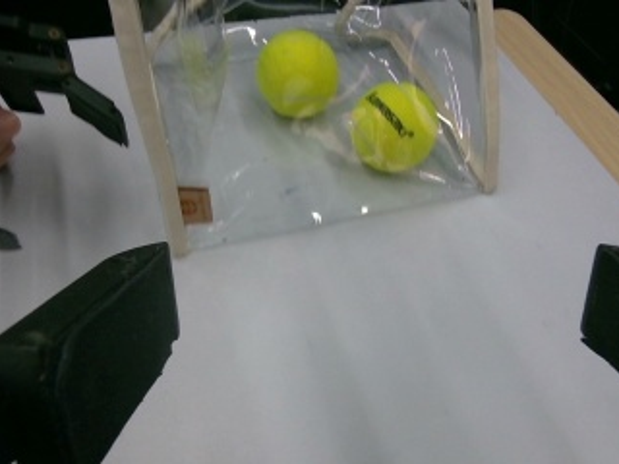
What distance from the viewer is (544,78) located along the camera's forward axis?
449mm

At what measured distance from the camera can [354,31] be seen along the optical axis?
16.73 inches

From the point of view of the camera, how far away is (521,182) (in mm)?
339

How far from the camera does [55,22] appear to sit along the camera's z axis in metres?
1.166

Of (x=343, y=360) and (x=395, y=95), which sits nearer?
(x=343, y=360)

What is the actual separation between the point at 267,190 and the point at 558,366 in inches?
9.21

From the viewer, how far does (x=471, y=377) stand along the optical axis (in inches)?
9.92

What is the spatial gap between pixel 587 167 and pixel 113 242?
1.270 ft

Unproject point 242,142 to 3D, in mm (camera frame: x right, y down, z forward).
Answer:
(-54, -74, 349)

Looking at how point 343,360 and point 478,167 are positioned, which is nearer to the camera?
point 343,360

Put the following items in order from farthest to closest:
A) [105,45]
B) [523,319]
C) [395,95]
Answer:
[105,45] > [395,95] > [523,319]

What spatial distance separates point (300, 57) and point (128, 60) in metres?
0.171

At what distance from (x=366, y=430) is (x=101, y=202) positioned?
0.782 ft

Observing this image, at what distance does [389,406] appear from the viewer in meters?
0.243

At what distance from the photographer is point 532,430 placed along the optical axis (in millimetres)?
237

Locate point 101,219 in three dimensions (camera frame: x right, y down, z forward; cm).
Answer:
(-14.4, -0.9, 30.6)

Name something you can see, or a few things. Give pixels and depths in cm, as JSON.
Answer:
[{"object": "bag", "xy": [322, 182], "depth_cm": 33.0}]

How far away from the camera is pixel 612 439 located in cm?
23.4
